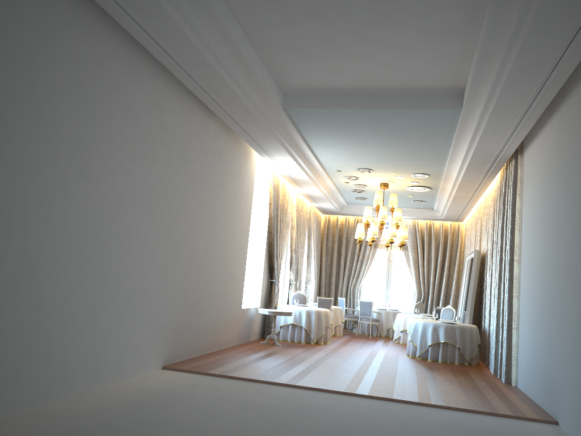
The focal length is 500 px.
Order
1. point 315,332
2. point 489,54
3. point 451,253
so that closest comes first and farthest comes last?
point 489,54
point 315,332
point 451,253

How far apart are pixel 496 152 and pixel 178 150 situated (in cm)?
560

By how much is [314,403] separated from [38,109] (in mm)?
4481

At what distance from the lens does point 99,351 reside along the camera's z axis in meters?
5.93

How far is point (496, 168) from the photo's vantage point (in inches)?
398

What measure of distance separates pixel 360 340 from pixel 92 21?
434 inches

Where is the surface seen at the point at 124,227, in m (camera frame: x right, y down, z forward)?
(-2.08, 0.12, 6.29)

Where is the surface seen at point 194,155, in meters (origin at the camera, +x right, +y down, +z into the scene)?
(-1.55, -1.01, 8.17)

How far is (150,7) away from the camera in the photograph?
517cm

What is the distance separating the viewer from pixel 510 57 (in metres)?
5.63

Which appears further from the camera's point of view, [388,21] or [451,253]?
[451,253]

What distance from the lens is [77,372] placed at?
18.2ft

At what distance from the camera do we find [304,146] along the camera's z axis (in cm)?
1055

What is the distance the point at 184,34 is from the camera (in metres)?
5.69

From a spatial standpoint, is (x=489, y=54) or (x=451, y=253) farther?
(x=451, y=253)

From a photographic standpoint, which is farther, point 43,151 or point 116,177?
point 116,177

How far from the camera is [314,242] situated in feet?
55.8

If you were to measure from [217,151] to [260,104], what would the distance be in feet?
4.72

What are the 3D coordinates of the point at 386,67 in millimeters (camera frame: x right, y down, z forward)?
(1364, -2149, 7179)

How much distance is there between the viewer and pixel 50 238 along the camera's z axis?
5013 mm

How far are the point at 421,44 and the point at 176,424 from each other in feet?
17.3

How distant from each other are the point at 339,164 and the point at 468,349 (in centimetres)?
508

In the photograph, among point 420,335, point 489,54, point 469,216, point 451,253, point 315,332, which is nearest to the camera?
point 489,54
